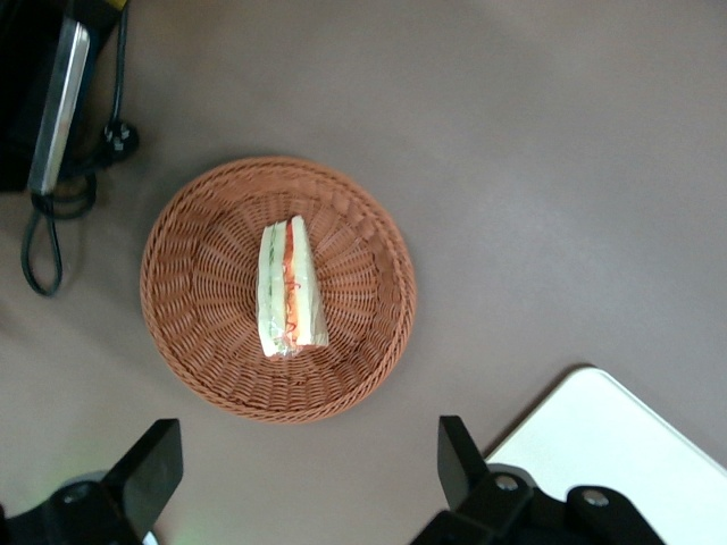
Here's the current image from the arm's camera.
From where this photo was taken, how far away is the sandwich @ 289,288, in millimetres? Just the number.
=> 430
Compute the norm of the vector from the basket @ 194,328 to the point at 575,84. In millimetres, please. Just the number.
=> 502
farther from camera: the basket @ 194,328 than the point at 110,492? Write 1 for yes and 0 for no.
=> 1
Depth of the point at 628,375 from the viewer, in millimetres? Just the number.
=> 539
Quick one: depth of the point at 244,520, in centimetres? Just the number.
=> 59.7
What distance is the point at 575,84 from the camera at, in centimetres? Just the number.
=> 46.6
